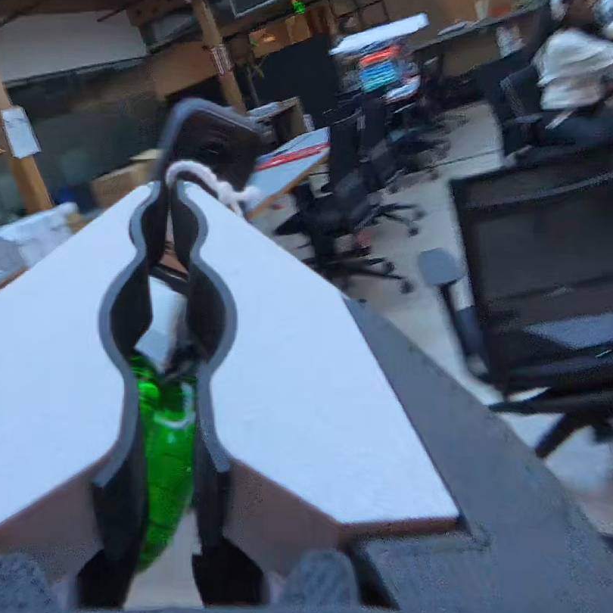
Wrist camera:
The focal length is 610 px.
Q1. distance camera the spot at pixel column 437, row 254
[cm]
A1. That's 184.5 centimetres.

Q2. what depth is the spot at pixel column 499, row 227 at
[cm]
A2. Its depth is about 146.8 centimetres.

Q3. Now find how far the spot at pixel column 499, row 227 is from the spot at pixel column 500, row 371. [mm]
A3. The distance is about 407 millimetres.

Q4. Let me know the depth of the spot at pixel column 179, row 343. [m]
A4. 0.156 metres from the camera.

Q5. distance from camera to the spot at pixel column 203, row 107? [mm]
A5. Depth: 260 millimetres.

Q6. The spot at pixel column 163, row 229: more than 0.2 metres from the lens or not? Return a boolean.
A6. false

